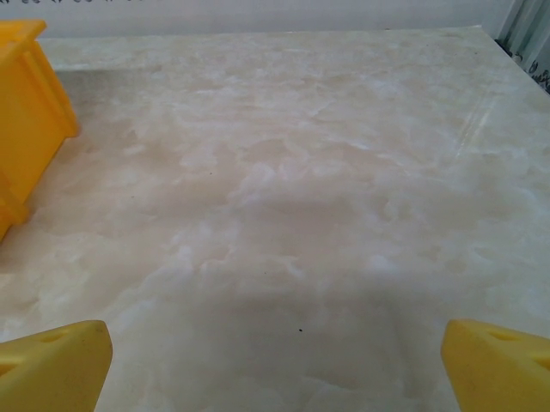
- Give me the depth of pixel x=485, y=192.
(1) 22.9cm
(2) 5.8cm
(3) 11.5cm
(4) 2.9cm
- 1
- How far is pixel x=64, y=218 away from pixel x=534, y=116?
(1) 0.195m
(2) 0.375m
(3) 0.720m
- 2
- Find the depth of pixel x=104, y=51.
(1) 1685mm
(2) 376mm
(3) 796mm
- 2
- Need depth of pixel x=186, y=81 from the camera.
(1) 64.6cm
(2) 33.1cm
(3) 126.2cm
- 2
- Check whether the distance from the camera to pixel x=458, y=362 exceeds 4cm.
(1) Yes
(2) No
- 1
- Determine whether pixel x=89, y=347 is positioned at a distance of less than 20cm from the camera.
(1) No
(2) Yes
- 2
